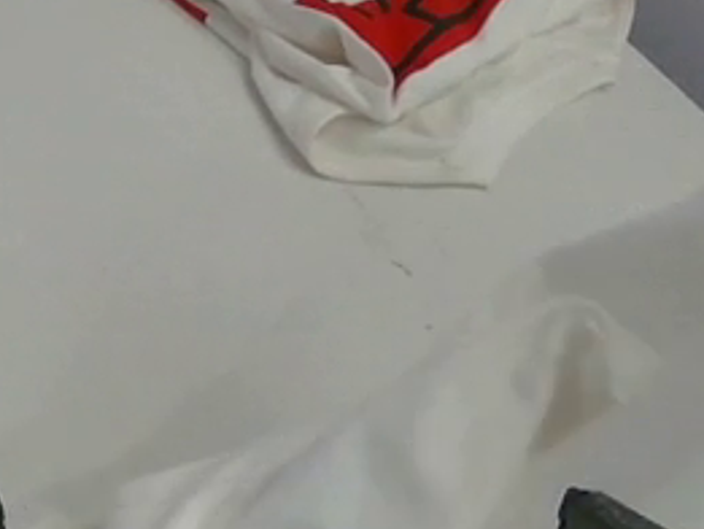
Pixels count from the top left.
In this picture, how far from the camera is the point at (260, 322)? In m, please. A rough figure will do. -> 0.47 m
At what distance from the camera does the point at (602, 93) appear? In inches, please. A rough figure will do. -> 27 in
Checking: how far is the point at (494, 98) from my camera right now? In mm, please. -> 609 mm
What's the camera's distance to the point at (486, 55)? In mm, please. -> 612 mm
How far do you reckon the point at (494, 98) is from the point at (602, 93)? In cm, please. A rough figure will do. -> 10 cm
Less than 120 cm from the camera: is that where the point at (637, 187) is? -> Yes
